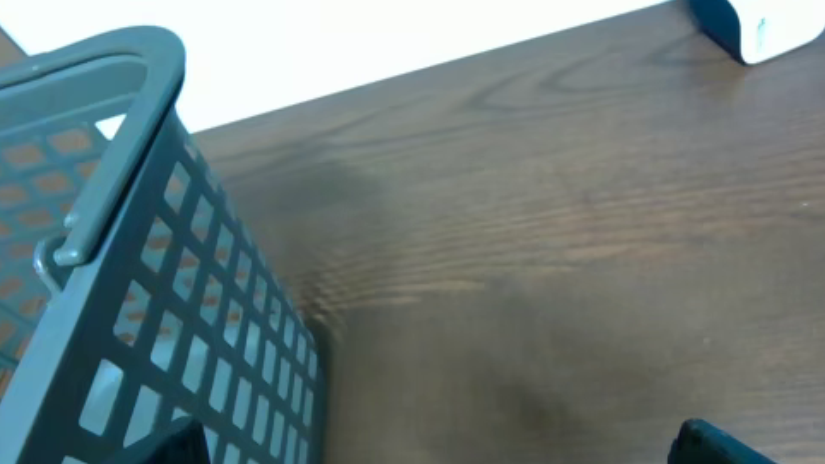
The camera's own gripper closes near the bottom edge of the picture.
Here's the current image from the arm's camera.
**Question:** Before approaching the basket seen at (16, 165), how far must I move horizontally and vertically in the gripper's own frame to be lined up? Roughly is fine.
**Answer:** Left: 26 cm, down: 3 cm.

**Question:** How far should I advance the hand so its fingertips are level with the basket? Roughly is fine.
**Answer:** About 27 cm.

